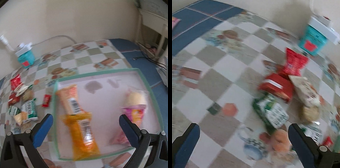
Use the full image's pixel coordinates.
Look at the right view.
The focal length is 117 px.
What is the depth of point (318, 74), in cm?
31.5
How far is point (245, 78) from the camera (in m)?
0.268
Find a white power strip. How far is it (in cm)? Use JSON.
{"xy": [325, 29], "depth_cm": 25.5}
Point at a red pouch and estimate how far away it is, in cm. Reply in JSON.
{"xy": [295, 60], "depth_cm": 24.9}
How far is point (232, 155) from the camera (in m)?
0.194
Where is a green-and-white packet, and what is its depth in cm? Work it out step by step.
Position in the image: (270, 112)
Endpoints: (260, 118), (281, 103)
Size in the image = sqrt((281 - 260)^2 + (118 - 103)^2) = 26 px
Actual size ≈ 5.0 cm
Depth = focal length * actual size / size in the image = 117 * 5.0 / 26 = 22.5 cm
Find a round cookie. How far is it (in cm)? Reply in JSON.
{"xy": [308, 113], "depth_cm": 22.9}
